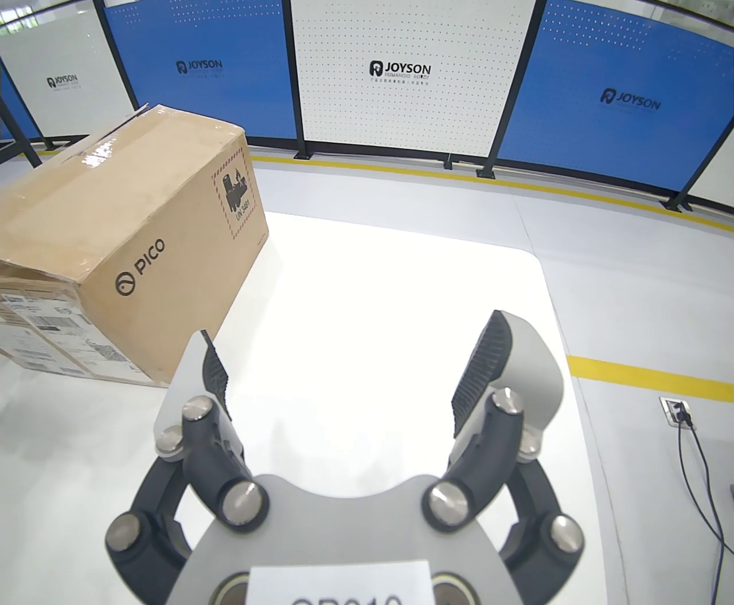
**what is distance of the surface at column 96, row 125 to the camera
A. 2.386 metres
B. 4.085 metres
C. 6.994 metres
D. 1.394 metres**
A

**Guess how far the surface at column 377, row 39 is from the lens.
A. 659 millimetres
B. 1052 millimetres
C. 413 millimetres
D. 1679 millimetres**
D

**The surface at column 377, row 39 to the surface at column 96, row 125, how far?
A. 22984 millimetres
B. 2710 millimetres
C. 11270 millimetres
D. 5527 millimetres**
B

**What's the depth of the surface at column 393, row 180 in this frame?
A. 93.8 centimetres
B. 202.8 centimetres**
B

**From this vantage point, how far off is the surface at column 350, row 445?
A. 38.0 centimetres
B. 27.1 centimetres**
B

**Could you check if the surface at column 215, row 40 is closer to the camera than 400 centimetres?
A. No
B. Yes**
B

